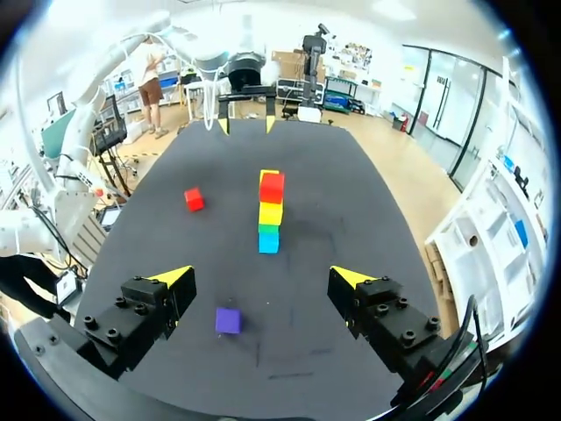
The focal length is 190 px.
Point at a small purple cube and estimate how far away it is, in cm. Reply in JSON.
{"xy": [229, 317], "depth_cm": 19.4}
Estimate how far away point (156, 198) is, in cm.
37.6
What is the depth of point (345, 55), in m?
2.816
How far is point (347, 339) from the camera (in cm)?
19.3
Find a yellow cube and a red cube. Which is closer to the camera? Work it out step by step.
Yellow cube: pixel (269, 210), depth: about 25.2 cm
Red cube: pixel (194, 197), depth: about 34.1 cm
Comparison: 25.2 < 34.1
Answer: yellow cube
